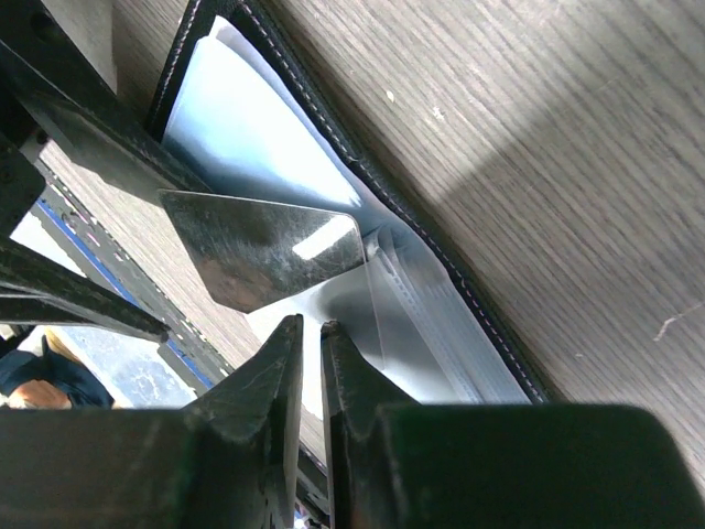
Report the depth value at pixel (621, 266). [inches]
4.0 in
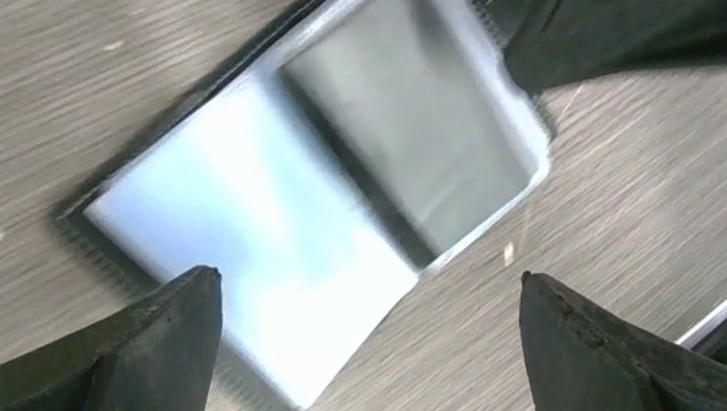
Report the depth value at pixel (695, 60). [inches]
5.4 in
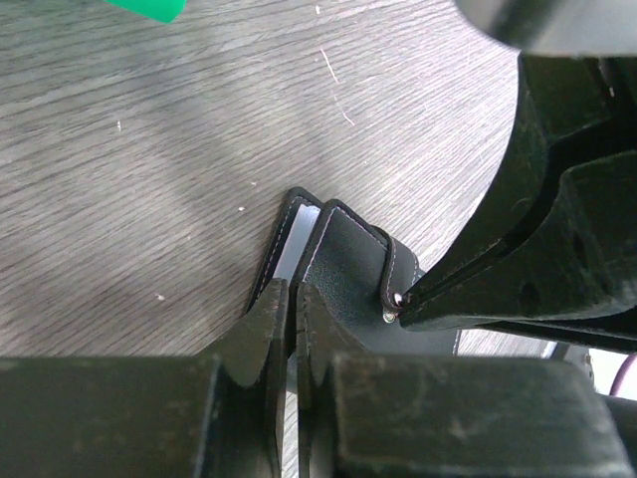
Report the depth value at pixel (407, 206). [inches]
9.4 in
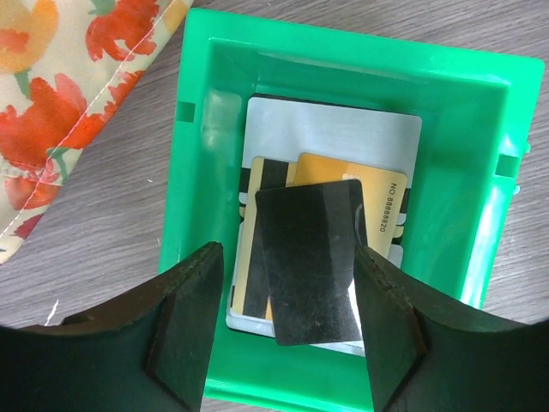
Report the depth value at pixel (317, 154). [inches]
7.2 in
